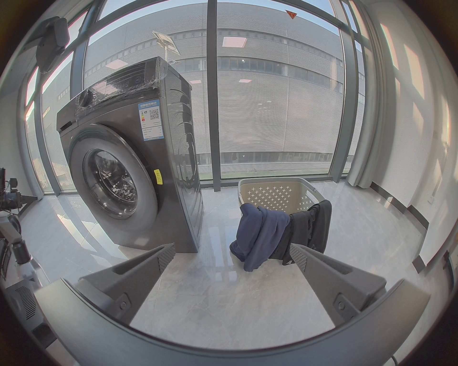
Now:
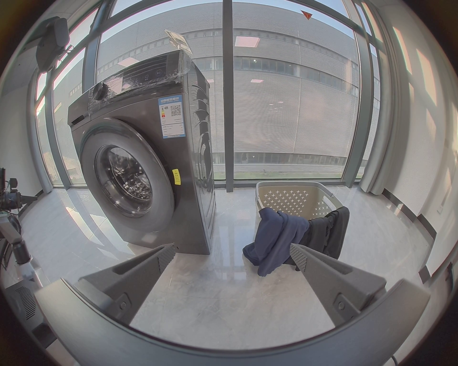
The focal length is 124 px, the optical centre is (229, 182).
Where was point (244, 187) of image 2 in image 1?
[231, 186]
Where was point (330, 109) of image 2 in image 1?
[314, 106]
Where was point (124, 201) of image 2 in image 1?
[111, 203]
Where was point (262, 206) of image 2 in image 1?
[242, 202]
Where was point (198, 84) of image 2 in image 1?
[179, 87]
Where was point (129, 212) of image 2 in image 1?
[116, 214]
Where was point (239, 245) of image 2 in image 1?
[228, 243]
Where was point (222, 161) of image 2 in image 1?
[210, 161]
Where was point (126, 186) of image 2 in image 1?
[114, 189]
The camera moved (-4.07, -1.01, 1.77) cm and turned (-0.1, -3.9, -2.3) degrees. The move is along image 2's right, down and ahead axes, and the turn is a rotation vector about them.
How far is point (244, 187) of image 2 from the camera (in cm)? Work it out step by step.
Same point in image 1: (231, 186)
Lens distortion: small
With the camera's turn undone = (231, 186) rotated by (0.1, 3.9, 2.3) degrees = (239, 186)
Parallax in x = 239 - 244 = -5 px, too small to triangulate
Depth ≈ 121.4 cm
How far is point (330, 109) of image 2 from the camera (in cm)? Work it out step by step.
Same point in image 1: (314, 106)
Lens distortion: too large to triangulate
Depth ≈ 89.9 cm
